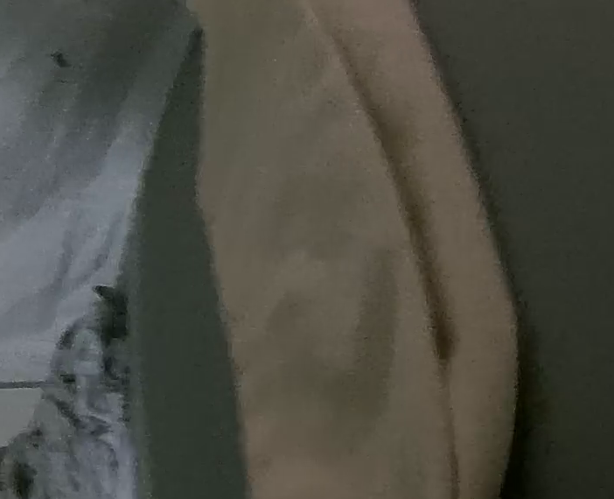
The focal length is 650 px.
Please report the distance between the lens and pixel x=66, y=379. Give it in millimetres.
780 millimetres

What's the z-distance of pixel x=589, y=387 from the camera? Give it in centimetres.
15.3 centimetres

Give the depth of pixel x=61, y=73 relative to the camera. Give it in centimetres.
68.0 centimetres

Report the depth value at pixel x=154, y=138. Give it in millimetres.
776 millimetres

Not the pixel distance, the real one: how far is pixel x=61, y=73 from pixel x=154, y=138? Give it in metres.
0.148 metres

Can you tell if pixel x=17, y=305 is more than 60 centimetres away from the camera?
yep

